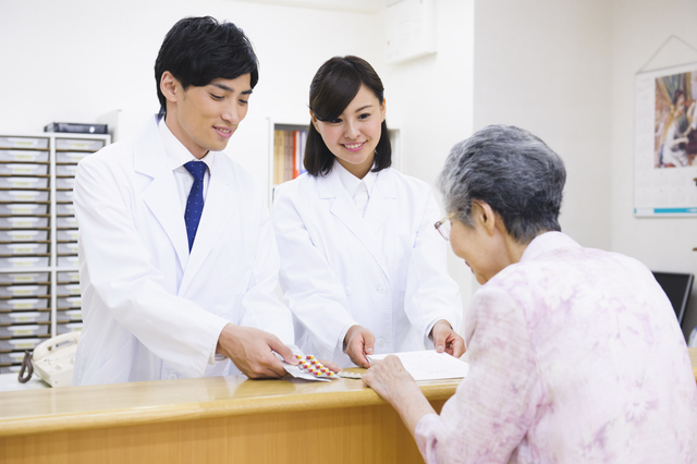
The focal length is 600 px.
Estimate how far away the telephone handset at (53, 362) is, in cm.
224.6
